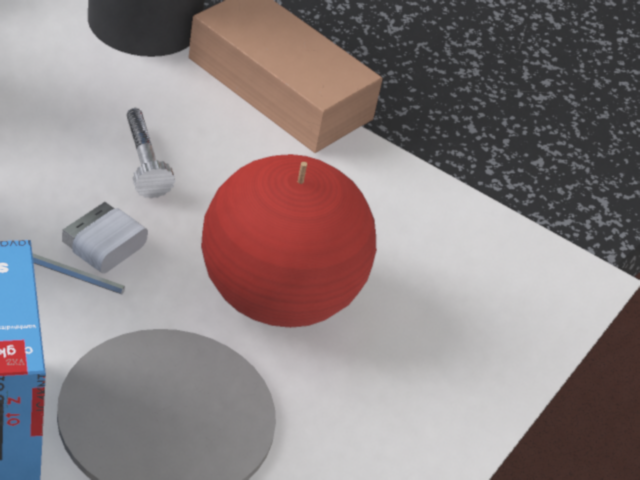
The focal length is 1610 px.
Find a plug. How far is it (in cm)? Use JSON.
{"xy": [105, 237], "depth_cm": 71.6}
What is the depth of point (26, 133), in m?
0.774
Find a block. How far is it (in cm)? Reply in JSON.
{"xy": [285, 70], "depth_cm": 79.3}
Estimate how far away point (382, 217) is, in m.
0.771
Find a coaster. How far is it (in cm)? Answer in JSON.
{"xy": [165, 410], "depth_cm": 66.3}
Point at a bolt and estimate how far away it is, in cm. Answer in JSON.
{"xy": [150, 169], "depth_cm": 74.3}
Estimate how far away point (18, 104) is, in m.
0.788
